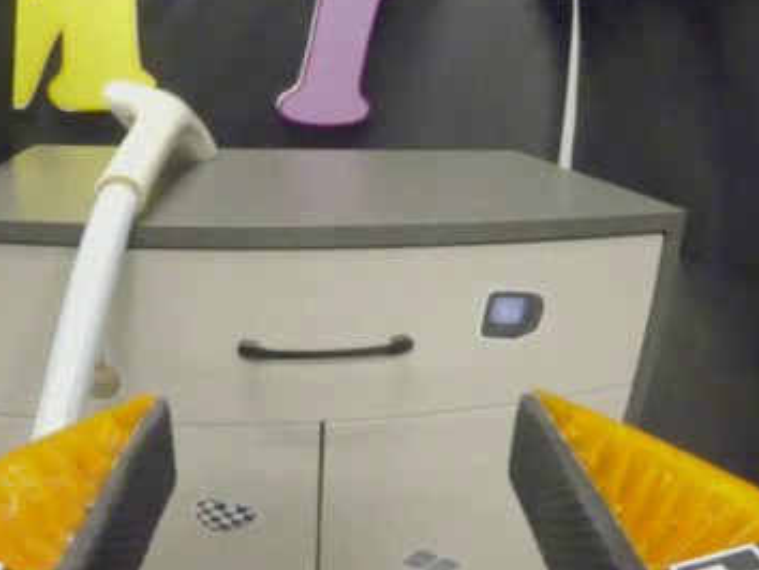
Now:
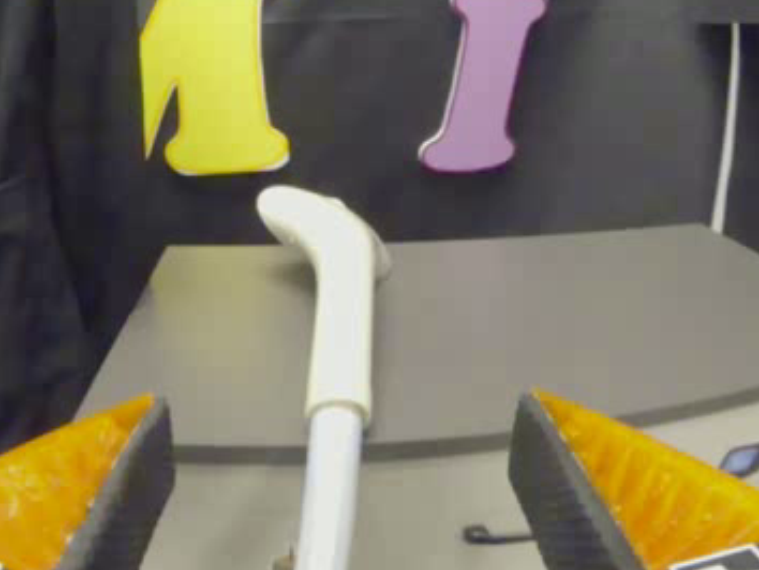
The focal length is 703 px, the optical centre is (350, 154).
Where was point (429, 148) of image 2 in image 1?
[287, 99]
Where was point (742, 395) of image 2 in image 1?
[492, 232]
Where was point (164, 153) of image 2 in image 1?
[46, 90]
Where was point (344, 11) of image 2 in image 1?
out of view
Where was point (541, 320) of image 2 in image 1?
[327, 184]
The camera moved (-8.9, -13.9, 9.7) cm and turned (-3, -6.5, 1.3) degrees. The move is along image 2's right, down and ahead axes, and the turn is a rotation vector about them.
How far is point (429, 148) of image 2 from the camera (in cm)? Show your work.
Same point in image 1: (287, 99)
Lens distortion: too large to triangulate
Depth ≈ 94.8 cm
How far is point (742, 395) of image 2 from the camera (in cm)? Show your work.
Same point in image 1: (492, 232)
Lens distortion: too large to triangulate
Depth ≈ 35.4 cm
